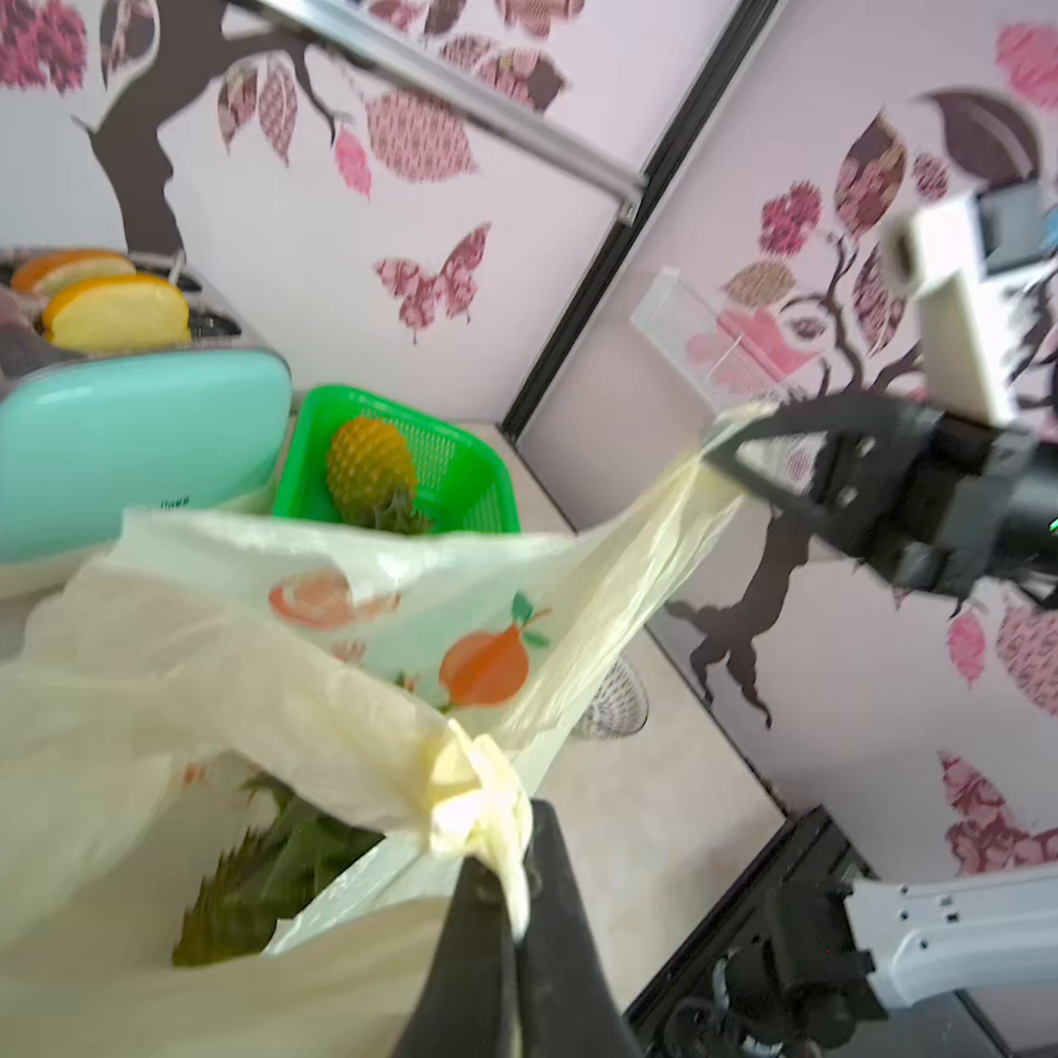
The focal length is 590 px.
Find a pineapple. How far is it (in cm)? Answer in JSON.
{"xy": [373, 475], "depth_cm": 64.8}
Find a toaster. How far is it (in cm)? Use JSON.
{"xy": [33, 435], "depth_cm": 39.0}
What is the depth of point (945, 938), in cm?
39.6
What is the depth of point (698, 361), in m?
0.857
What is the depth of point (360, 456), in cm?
66.1
